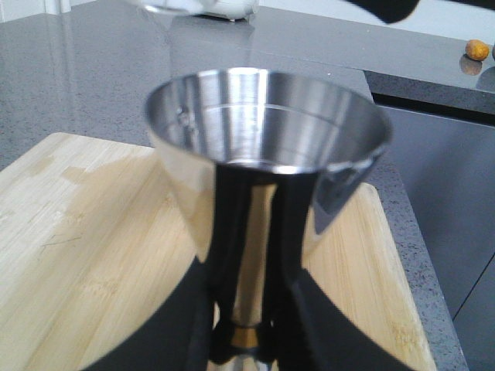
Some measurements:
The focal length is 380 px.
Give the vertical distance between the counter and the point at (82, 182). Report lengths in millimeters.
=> 19 mm.
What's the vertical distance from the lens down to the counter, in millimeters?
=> 182 mm.
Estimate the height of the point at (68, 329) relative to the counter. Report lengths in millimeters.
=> 18 mm.
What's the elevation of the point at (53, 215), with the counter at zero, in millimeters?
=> 18 mm.
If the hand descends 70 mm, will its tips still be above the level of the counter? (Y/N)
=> Y.
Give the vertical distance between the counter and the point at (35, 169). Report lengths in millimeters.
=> 18 mm.
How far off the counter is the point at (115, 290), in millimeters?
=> 18 mm.
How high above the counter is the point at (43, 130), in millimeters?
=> 0 mm.
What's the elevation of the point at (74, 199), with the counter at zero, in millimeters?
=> 18 mm.
